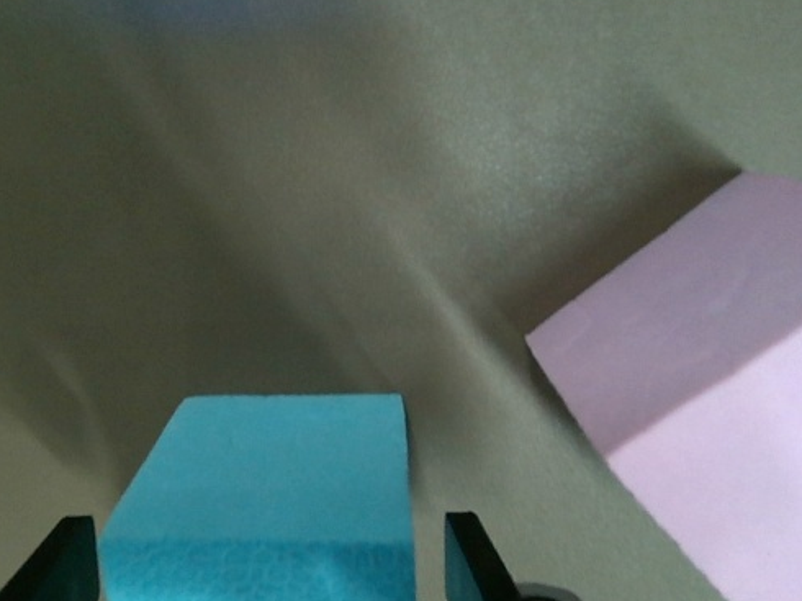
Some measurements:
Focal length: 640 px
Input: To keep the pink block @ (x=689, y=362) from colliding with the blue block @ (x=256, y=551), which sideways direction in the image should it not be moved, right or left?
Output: left
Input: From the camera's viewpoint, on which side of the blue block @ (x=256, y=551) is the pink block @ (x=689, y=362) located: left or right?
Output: right
